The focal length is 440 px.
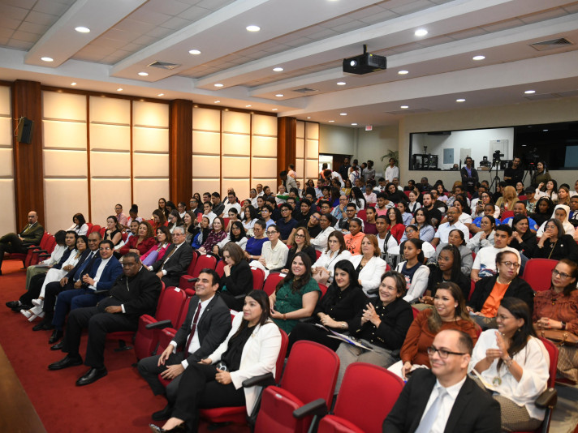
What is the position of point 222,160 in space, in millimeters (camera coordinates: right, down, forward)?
(-1839, -1568, 12272)

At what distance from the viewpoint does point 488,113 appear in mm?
10968

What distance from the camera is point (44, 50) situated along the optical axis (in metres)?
7.27

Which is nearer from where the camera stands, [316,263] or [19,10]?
[316,263]

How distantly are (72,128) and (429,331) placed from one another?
30.8 feet

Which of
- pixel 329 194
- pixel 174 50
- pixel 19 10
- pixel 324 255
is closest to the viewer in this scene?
pixel 324 255

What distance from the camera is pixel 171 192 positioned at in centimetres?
1151

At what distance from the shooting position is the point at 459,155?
12020 millimetres

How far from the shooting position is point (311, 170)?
1480 cm

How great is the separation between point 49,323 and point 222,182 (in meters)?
7.55

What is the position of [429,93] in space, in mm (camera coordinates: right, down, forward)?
(2991, -2613, 9426)

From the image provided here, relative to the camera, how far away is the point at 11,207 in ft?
30.0

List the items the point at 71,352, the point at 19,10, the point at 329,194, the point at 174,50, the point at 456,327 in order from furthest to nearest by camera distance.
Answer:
the point at 329,194 > the point at 174,50 > the point at 19,10 > the point at 71,352 > the point at 456,327

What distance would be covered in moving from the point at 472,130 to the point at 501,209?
15.3ft

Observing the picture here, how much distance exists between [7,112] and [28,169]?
122 cm

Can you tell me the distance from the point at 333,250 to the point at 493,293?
172cm

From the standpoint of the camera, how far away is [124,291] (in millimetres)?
4422

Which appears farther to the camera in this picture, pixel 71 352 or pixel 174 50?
pixel 174 50

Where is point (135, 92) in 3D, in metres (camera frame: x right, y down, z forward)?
(-3.58, -2.88, 10.26)

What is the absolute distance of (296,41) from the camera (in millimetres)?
7337

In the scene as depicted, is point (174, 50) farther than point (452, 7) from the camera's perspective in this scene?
Yes

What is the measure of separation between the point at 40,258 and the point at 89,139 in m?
3.90

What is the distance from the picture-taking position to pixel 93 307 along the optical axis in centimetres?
433
